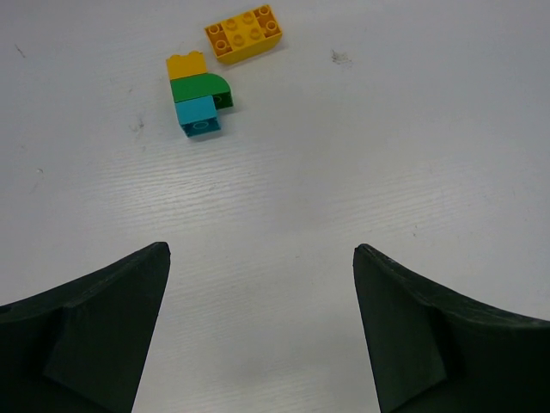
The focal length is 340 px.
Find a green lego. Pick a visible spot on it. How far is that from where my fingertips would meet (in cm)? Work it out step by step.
Where the fingertips would meet: pixel (259, 250), depth ≈ 14.9 cm
Green lego: pixel (203, 85), depth ≈ 27.4 cm
Ahead = object depth − fingertip depth = 27.4 − 14.9 = 12.5 cm
Right of the fingertips ≈ -5.0 cm
Down from the fingertips ≈ -12.0 cm
Distance = √(ahead² + right² + down²) = √(12.5² + (-5.0)² + (-12.0)²) = 18.0 cm
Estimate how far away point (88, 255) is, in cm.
28.4
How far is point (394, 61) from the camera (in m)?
0.315
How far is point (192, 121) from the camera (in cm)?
27.0
